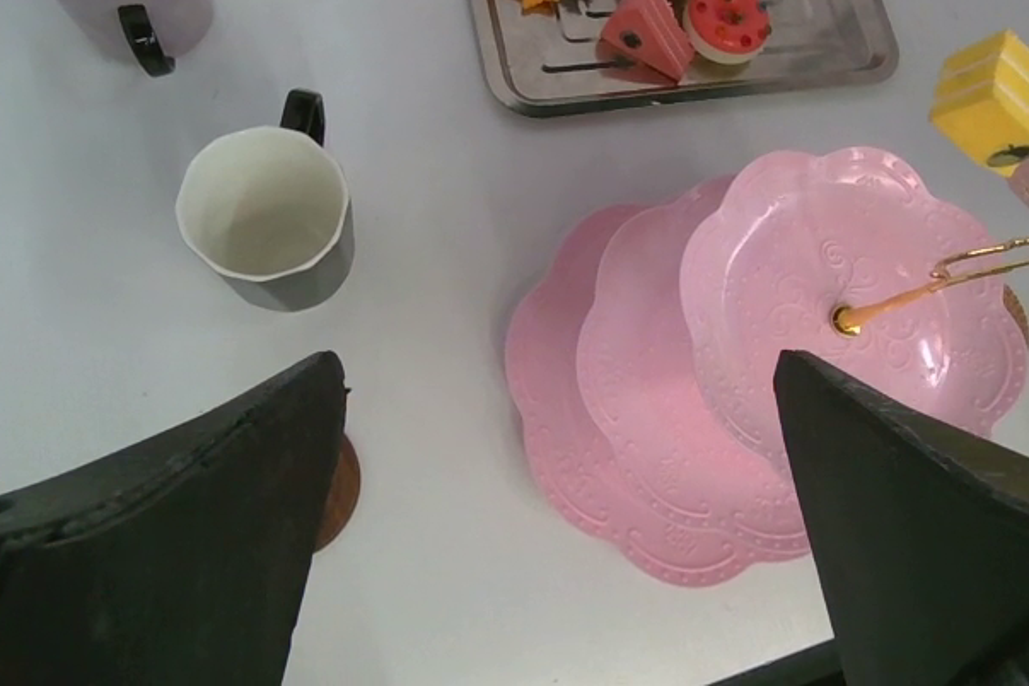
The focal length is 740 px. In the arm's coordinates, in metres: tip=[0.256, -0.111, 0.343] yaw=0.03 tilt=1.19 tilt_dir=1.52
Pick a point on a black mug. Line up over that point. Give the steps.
Black mug: at (267, 217)
Spot straight below the gripper: (460, 462)
Offset right in the image ≈ -0.127 m
Offset up in the image ≈ 0.144 m
Image right, in the arm's axes = (cos(yaw), sin(yaw)) = (cos(0.03), sin(0.03)) = (1.000, 0.030)
Image up, in the arm's axes = (-sin(yaw), cos(yaw)) = (-0.030, 1.000)
Move = offset right × image right + offset up × image up = -0.127 × (1.000, 0.030) + 0.144 × (-0.030, 1.000) = (-0.131, 0.140) m
Target = tip + move = (0.256, -0.111) + (-0.131, 0.140) = (0.125, 0.029) m
Distance to move = √((-0.131)² + 0.140²) = 0.192 m
Lined up to begin with (within 0.02 m)? 0.192 ≥ 0.02, so no
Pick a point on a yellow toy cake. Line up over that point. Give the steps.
Yellow toy cake: at (1000, 98)
Spot straight below the gripper: (460, 462)
Offset right in the image ≈ 0.169 m
Offset up in the image ≈ 0.111 m
Image right, in the arm's axes = (cos(yaw), sin(yaw)) = (cos(0.03), sin(0.03)) = (1.000, 0.030)
Image up, in the arm's axes = (-sin(yaw), cos(yaw)) = (-0.030, 1.000)
Move = offset right × image right + offset up × image up = 0.169 × (1.000, 0.030) + 0.111 × (-0.030, 1.000) = (0.166, 0.116) m
Target = tip + move = (0.256, -0.111) + (0.166, 0.116) = (0.422, 0.005) m
Distance to move = √(0.166² + 0.116²) = 0.203 m
Lined up to begin with (within 0.02 m)? 0.203 ≥ 0.02, so no
